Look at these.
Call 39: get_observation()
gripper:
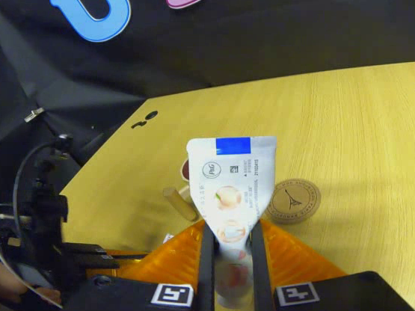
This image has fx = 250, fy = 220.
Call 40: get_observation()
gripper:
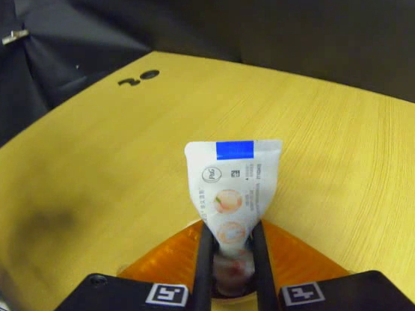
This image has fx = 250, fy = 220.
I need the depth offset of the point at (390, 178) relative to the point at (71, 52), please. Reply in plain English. That's about -451 millimeters.
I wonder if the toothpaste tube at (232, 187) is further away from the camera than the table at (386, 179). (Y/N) N.
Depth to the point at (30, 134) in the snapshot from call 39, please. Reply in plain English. The point at (30, 134) in the snapshot from call 39 sits about 900 millimeters away.
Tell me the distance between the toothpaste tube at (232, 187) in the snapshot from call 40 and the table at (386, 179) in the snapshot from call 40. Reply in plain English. Looks like 250 millimeters.
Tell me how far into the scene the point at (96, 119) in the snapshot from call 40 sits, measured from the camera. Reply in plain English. That's 464 millimeters.
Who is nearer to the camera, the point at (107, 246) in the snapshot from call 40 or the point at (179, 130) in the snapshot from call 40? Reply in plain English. I'd say the point at (107, 246) in the snapshot from call 40.
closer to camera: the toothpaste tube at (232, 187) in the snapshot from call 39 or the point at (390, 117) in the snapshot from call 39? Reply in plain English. The toothpaste tube at (232, 187) in the snapshot from call 39 is nearer the lens.
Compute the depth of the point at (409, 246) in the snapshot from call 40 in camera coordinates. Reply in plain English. The camera is 175 millimeters from the point at (409, 246) in the snapshot from call 40.
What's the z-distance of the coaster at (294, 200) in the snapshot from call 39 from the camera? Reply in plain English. 338 millimeters.
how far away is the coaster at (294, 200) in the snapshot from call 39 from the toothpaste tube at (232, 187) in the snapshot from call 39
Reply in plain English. ~248 millimeters
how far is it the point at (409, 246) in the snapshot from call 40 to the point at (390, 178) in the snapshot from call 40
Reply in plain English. roughly 111 millimeters
